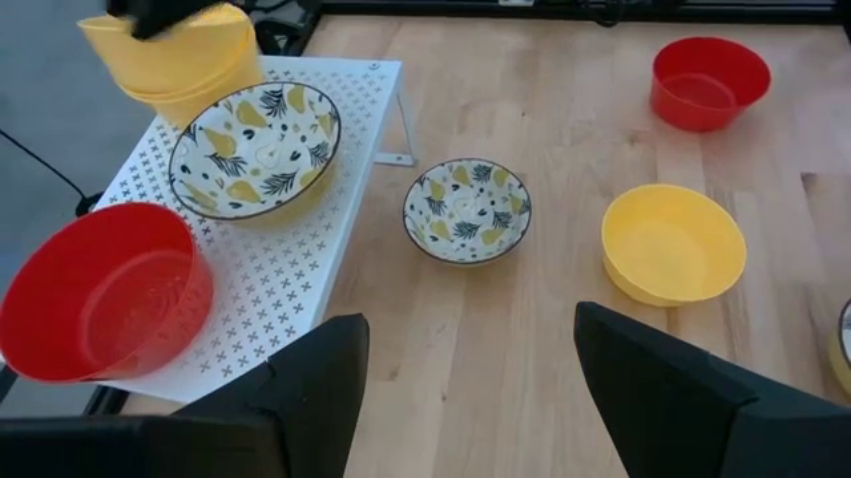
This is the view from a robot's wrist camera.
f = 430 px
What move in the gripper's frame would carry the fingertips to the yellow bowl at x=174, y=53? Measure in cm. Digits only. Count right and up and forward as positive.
(-19.6, 8.0, 24.1)
